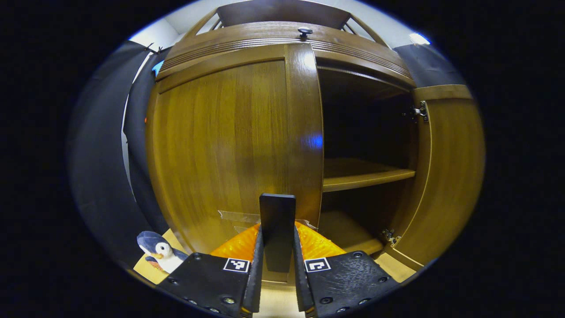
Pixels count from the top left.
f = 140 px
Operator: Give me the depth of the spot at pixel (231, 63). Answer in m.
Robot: It's 0.125m away.
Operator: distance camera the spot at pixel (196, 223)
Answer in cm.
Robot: 17.9cm, roughly.
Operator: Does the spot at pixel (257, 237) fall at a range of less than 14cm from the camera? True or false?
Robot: true
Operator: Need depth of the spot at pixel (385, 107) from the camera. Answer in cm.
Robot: Looks like 27.2cm.
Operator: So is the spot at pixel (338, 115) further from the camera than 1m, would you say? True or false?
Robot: false
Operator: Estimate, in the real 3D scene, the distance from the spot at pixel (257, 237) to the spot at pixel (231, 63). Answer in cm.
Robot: approx 21.7cm
